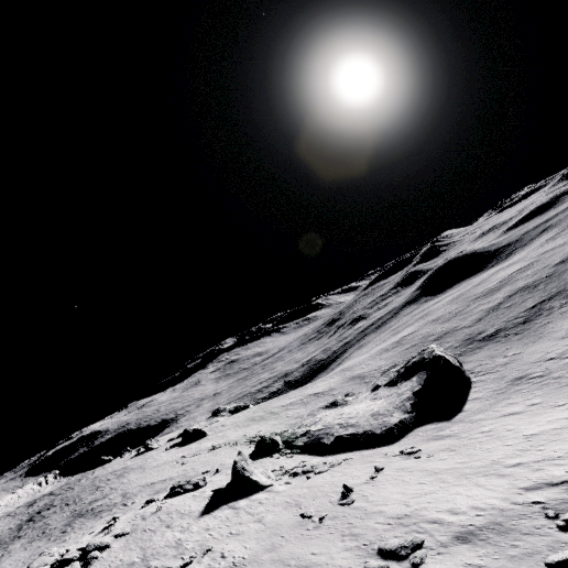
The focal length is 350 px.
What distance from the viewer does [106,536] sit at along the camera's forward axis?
1019 inches

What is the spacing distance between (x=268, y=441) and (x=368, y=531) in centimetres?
2609

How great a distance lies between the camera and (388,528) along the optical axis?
17.2m

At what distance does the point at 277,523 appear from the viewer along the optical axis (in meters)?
21.0

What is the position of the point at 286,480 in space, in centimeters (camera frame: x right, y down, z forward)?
(31, 1629, 2878)

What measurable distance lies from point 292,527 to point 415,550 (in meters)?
7.72

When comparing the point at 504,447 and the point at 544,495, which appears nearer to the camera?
the point at 544,495

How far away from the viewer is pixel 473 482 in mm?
19285

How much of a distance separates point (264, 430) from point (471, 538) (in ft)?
152

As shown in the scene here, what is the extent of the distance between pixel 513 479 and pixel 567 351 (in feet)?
85.4

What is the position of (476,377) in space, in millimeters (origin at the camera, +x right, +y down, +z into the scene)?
(25216, 12342, 44735)

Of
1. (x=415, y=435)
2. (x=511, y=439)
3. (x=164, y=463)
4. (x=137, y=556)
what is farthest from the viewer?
(x=164, y=463)

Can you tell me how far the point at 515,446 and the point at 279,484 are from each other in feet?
56.9

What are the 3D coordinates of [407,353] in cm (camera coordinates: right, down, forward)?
(2626, 1502, 7278)

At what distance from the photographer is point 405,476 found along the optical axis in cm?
2318

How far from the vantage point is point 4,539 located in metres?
54.2

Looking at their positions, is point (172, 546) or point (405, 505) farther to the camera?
point (172, 546)

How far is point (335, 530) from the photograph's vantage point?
1857 centimetres

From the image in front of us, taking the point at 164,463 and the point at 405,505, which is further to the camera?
the point at 164,463

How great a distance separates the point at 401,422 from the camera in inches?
1399

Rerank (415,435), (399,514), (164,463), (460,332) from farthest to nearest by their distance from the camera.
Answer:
(460,332)
(164,463)
(415,435)
(399,514)

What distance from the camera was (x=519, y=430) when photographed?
2406cm

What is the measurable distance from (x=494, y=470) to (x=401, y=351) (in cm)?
5985
